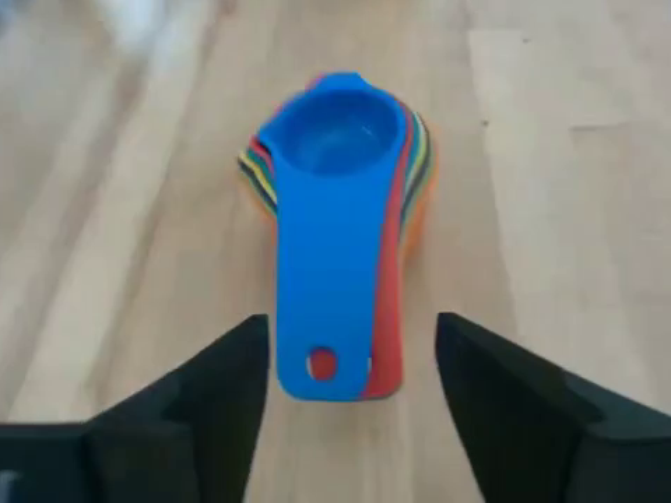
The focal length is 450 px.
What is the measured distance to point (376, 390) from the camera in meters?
0.142

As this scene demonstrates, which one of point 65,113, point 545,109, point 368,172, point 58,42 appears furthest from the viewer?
point 58,42

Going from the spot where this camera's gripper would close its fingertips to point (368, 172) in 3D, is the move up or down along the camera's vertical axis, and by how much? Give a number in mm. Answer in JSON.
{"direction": "up", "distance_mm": 48}

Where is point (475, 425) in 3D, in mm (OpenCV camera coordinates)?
(26, 33, 87)

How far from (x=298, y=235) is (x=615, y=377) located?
0.141 metres

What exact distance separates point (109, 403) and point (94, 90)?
24.5 cm

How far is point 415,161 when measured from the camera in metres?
0.177

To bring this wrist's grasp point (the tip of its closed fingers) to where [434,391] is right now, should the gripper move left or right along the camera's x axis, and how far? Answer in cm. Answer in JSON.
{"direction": "right", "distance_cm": 3.8}

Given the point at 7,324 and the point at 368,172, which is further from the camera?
the point at 7,324

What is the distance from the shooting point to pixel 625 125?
0.259m

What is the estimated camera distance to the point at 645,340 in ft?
0.641

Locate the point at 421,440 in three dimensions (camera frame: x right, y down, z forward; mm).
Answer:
(34, 76, 182)

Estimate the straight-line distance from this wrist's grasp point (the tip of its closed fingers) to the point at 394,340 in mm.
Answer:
43

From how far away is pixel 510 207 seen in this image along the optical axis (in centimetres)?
23.7

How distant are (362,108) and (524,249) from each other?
103mm

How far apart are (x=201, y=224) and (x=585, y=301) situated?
19.5cm

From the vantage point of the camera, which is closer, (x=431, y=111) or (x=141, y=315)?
(x=141, y=315)

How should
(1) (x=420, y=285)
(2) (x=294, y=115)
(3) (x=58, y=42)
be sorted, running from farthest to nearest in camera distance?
(3) (x=58, y=42)
(1) (x=420, y=285)
(2) (x=294, y=115)

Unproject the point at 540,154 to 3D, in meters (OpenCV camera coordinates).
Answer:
(0.111, -0.053, 0.254)

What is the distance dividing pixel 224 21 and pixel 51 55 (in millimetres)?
152

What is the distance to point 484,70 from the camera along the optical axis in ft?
0.965

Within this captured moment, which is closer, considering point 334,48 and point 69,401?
point 69,401

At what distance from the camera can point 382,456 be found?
18.1 cm

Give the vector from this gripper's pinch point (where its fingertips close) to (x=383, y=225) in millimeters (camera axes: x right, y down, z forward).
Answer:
(13, -28, 51)

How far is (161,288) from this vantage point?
0.232 meters

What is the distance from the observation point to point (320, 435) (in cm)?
18.7
